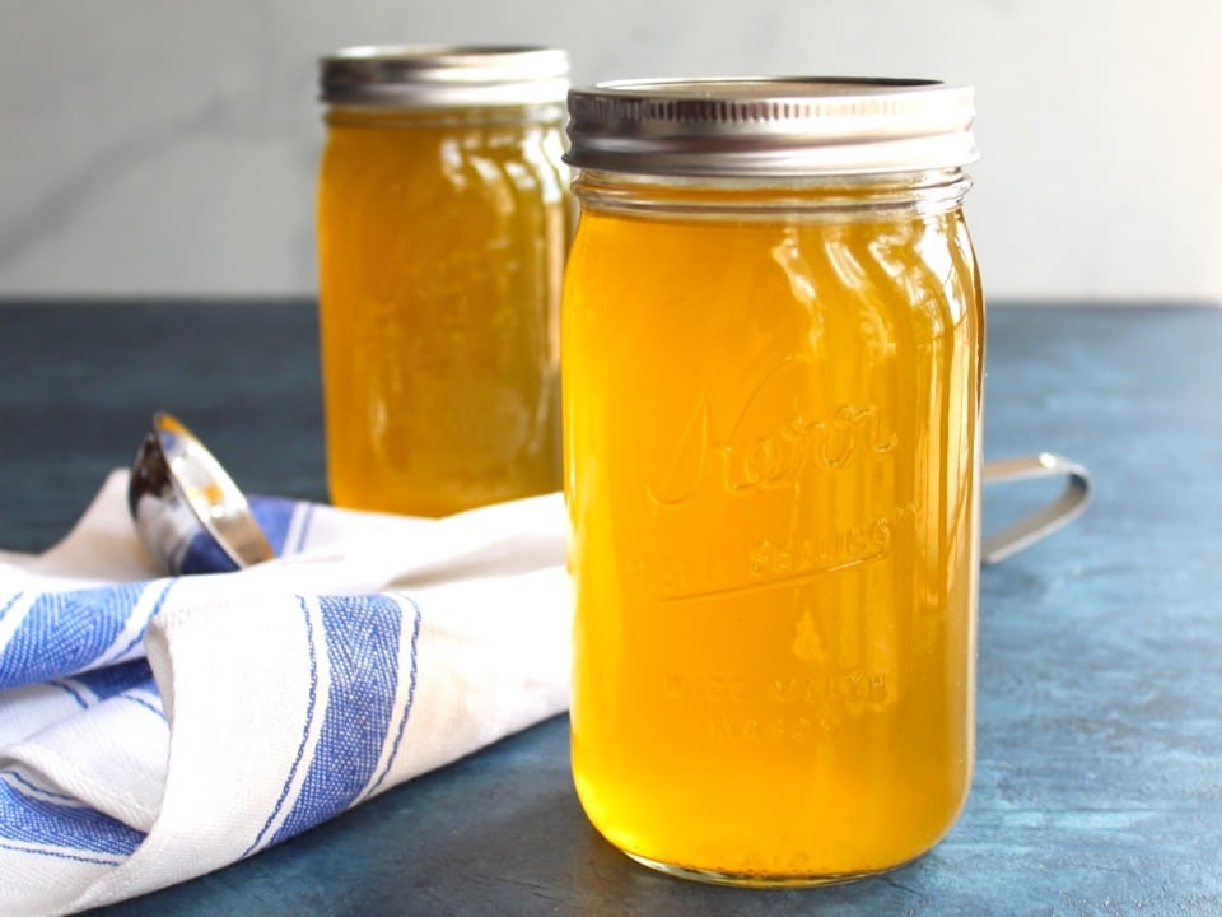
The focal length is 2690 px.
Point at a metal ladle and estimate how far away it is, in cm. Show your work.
Pixel: (227, 518)
Edges: (127, 503), (1082, 503)
Apparent size = 1082 - 127 = 955 px
Actual size ~ 28.1 cm
Depth = focal length * actual size / apparent size = 2690 * 28.1 / 955 = 79.2 cm
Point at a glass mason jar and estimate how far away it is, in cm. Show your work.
Pixel: (772, 474)
Edges: (772, 85), (772, 881)
Apparent size = 881 - 85 = 796 px
Actual size ~ 17.5 cm
Depth = focal length * actual size / apparent size = 2690 * 17.5 / 796 = 59.1 cm
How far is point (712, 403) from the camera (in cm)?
58.4
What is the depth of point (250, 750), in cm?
61.4
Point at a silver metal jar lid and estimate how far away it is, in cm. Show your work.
Pixel: (772, 126)
Edges: (569, 126), (970, 126)
Apparent size = 970 - 569 = 401 px
Actual size ~ 8.5 cm
Depth = focal length * actual size / apparent size = 2690 * 8.5 / 401 = 57.0 cm
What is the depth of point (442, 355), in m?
0.828
